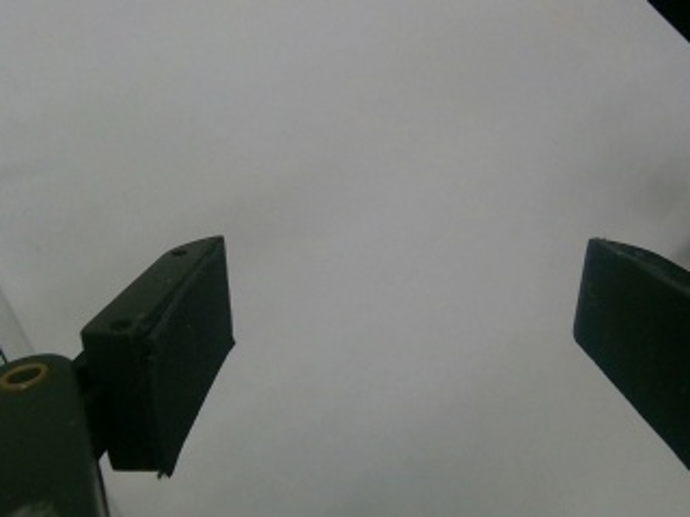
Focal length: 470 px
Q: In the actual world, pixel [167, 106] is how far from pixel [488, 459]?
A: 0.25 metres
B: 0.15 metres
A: A
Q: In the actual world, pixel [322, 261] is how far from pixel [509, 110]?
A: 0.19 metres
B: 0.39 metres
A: A
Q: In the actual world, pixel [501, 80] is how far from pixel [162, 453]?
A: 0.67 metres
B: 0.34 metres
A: B
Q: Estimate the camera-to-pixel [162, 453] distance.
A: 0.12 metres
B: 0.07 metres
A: B
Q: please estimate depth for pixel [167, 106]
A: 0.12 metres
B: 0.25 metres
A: B
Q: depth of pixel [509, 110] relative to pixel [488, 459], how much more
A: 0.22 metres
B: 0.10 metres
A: B
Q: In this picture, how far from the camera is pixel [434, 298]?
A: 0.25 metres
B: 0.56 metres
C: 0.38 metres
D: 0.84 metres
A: A
